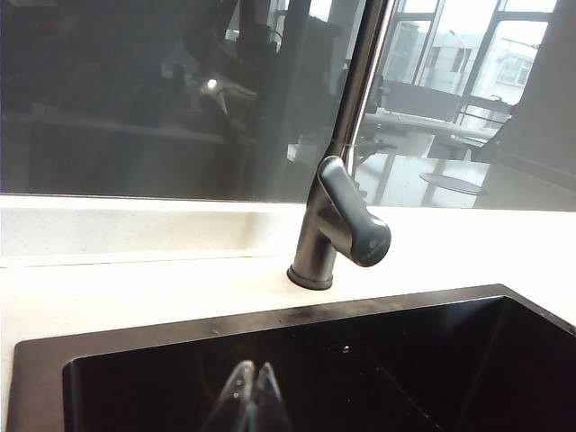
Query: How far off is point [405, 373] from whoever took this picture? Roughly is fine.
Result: 42 cm
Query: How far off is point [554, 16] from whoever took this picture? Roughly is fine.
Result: 56 cm
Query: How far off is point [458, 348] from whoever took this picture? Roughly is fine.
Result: 46 cm
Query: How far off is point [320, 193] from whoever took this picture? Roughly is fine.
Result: 37 cm
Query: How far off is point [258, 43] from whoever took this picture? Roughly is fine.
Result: 38 cm
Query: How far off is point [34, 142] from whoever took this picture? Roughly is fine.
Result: 33 cm
